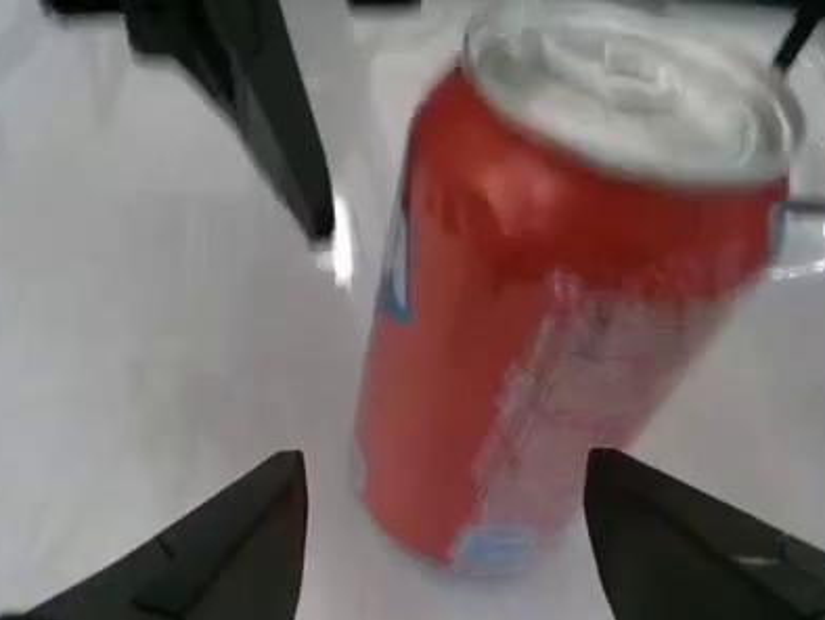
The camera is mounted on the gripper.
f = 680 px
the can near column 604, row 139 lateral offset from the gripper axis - 2.0 centimeters to the right
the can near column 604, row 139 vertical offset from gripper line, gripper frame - 5.3 centimeters up
